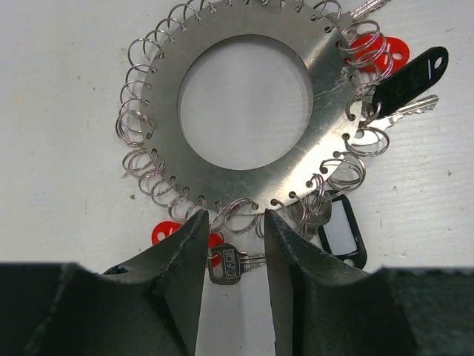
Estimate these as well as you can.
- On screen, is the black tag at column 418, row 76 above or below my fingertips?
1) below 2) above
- 2) above
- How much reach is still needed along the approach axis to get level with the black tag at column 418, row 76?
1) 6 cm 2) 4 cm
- 1) 6 cm
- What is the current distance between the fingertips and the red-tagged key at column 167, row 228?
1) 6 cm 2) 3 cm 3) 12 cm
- 1) 6 cm
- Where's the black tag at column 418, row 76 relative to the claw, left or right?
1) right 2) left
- 1) right
